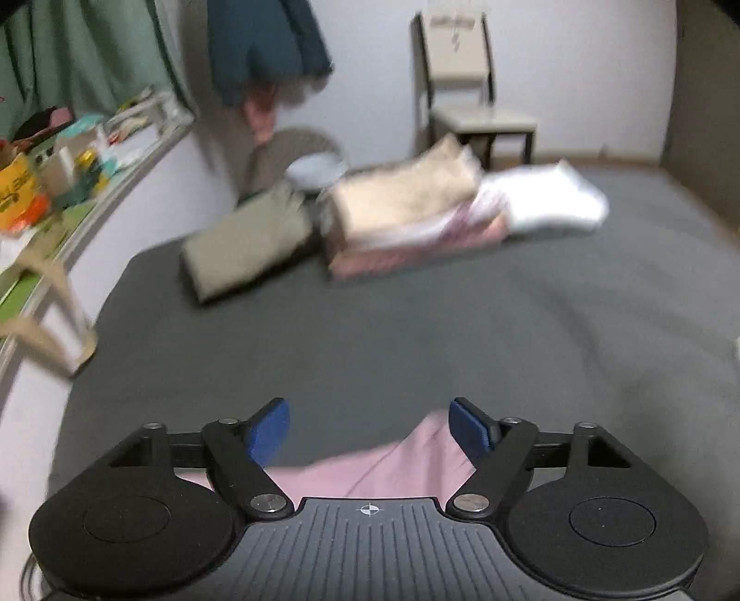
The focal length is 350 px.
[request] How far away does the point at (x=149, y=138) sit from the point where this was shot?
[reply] 81.3 centimeters from the camera.
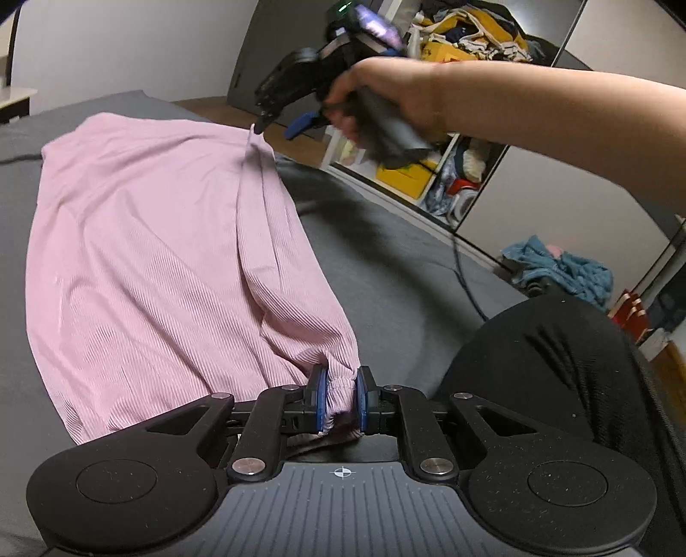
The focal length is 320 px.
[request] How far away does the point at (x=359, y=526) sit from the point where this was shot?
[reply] 4.4 centimeters from the camera.
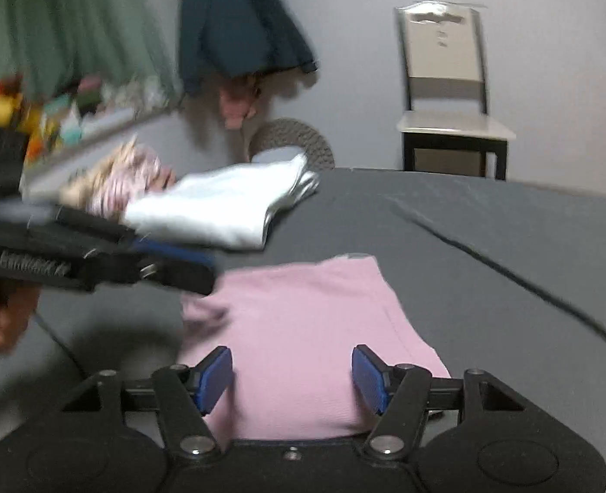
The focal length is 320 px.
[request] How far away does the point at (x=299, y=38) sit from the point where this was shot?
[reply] 127.3 centimeters from the camera.
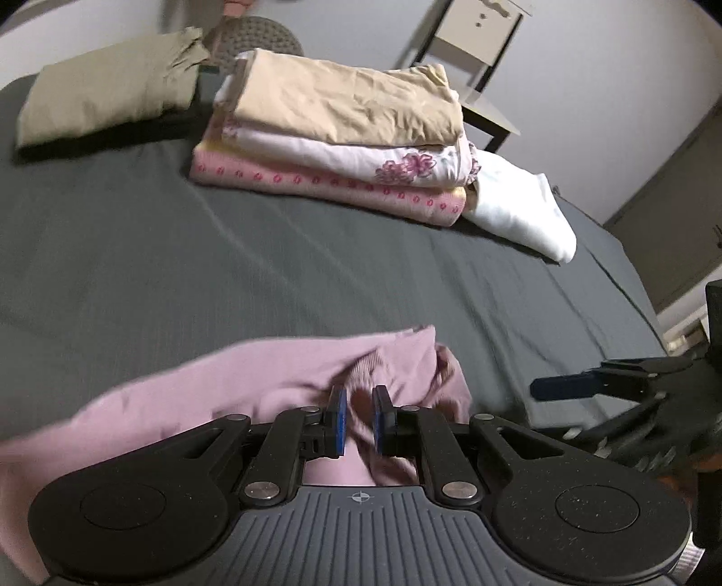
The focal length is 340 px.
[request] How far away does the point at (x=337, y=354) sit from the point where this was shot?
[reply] 21.0 centimeters from the camera.
